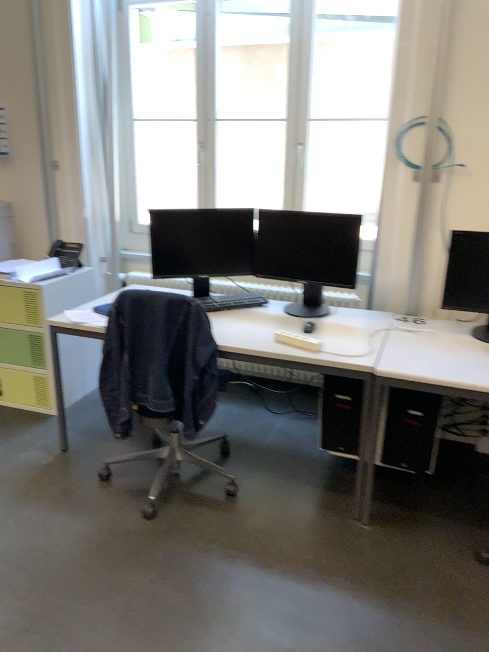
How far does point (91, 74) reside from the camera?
3525 mm

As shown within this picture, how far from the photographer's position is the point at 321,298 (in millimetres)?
2934

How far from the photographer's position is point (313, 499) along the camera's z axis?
2516mm

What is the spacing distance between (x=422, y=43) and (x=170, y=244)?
1534 mm

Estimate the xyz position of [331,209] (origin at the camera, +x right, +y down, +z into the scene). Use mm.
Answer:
(550, -691, 3416)

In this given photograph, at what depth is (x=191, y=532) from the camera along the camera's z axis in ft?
7.50

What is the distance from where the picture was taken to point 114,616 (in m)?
1.86

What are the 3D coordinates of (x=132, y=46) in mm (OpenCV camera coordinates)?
(-850, -2090, 4164)

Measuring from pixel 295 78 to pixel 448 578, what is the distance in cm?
277

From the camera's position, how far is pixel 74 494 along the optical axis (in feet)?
8.27

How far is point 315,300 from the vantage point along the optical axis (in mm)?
2855

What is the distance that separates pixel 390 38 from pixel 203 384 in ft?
6.44

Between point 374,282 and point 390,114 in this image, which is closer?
point 390,114

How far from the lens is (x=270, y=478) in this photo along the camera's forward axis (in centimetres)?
267

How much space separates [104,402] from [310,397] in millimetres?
1567

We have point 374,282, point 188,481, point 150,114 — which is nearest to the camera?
point 188,481

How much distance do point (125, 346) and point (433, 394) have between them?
1395 millimetres

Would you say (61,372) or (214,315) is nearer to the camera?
(214,315)

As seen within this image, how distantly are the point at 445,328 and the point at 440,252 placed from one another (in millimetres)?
409

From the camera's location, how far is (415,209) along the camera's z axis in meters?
2.76

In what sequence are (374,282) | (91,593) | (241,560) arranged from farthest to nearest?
1. (374,282)
2. (241,560)
3. (91,593)

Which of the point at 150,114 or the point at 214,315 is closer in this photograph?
the point at 214,315

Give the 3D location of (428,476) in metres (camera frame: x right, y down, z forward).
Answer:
(0.90, 0.77, 2.66)
